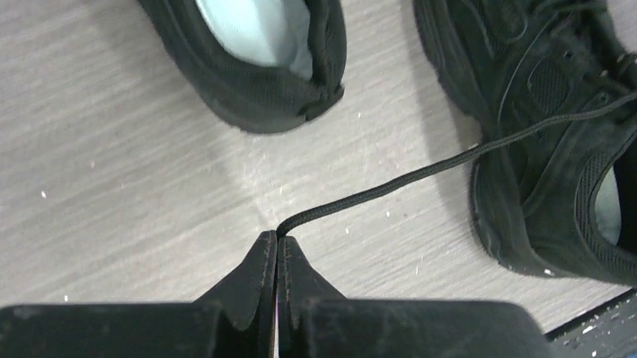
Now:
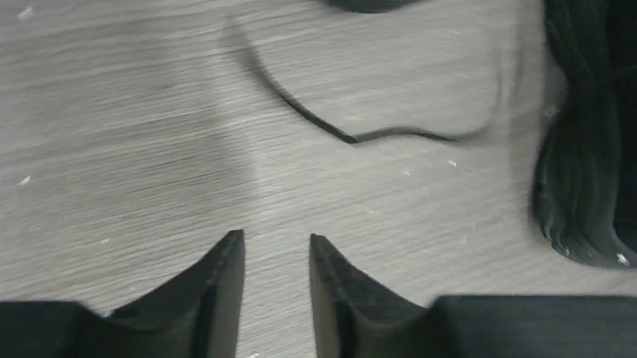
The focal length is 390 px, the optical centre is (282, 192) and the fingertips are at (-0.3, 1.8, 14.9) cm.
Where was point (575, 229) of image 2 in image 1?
[507, 249]
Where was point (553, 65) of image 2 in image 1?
[459, 113]
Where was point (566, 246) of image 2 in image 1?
[507, 262]
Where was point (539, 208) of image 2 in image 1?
[479, 232]
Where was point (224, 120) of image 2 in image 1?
[188, 228]
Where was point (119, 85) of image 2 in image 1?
[110, 224]
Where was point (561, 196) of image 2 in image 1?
[491, 221]
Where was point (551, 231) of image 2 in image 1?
[492, 251]
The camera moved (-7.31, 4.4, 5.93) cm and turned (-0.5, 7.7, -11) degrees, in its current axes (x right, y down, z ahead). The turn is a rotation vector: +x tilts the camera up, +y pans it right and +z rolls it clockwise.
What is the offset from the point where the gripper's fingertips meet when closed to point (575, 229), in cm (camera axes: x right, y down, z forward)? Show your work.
Same point in image 1: (507, 249)
Lens distortion: small
Corrected for the turn = (507, 249) rotated by (0.5, -7.7, 11) degrees = (428, 277)
Parallax in x = 428 - 575 = -147 px
Pixels from centre = 428 - 282 = 146 px
Depth = (focal length * move right - pixels from centre * move ahead) / parallax = (390 * (-7.31) - 146 * 5.93) / (-147) = (-2850.9 - 865.78) / (-147) = -3716.68 / (-147) = 25.3 cm
Right of the camera ≈ 19.3 cm
Down from the camera ≈ 2.5 cm
Offset = (right, down, depth) - fingertips = (19.3, 2.5, 25.3) - (-0.3, 1.8, 14.9) = (19.6, 0.7, 10.4) cm
Between the fingers? no
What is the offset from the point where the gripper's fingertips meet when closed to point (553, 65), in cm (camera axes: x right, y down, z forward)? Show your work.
Same point in image 1: (459, 113)
Lens distortion: small
Corrected for the turn = (459, 113) rotated by (0.5, -7.7, 11) degrees = (411, 142)
Parallax in x = 411 - 553 = -142 px
Pixels from centre = 411 - 282 = 129 px
Depth = (focal length * move right - pixels from centre * move ahead) / parallax = (390 * (-7.31) - 129 * 5.93) / (-142) = (-2850.9 - 764.97) / (-142) = -3615.87 / (-142) = 25.5 cm
Right of the camera ≈ 18.0 cm
Down from the camera ≈ -8.4 cm
Offset = (right, down, depth) - fingertips = (18.0, -8.4, 25.5) - (-0.3, 1.8, 14.9) = (18.3, -10.2, 10.6) cm
Between the fingers? no
